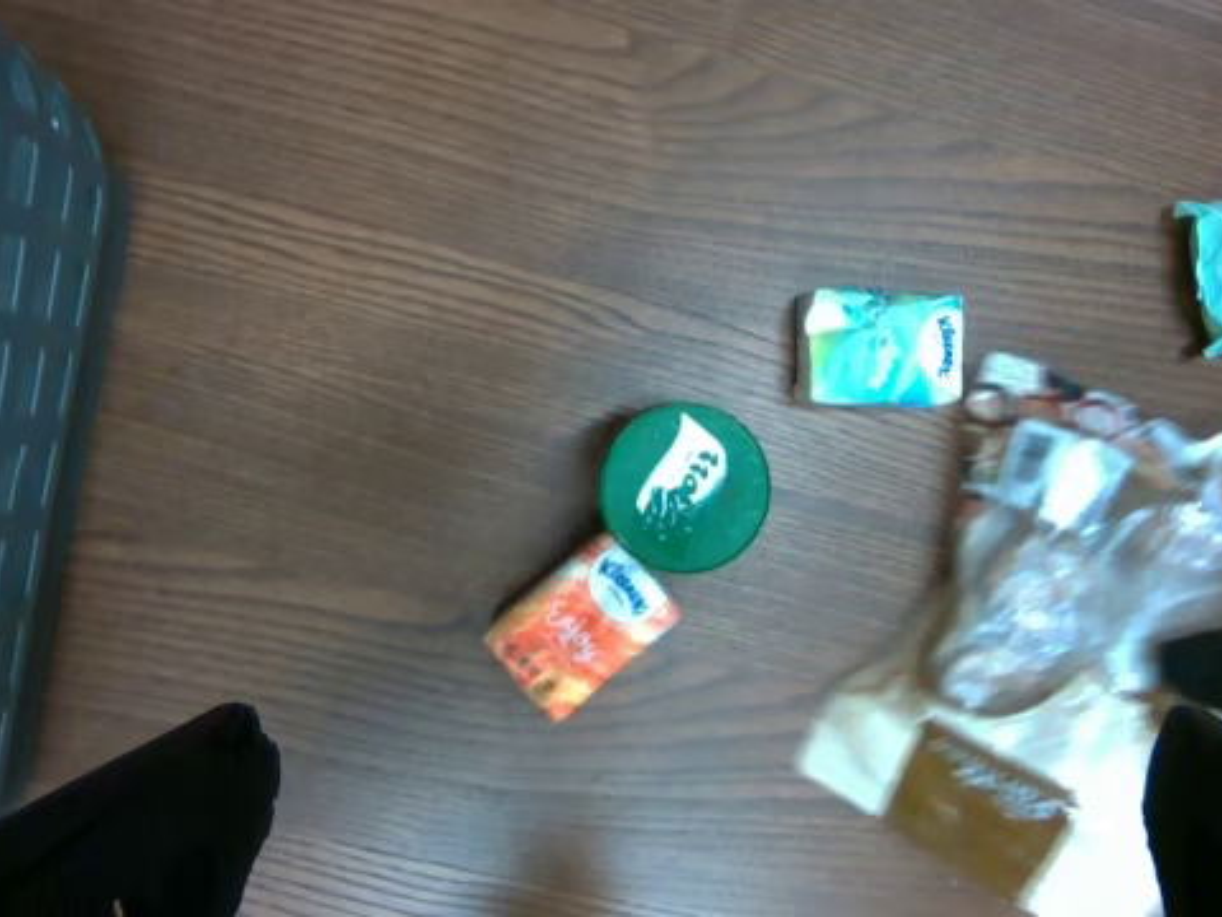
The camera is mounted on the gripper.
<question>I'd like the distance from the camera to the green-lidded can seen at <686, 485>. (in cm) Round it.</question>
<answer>31cm</answer>
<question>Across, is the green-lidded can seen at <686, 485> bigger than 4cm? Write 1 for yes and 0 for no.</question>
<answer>1</answer>
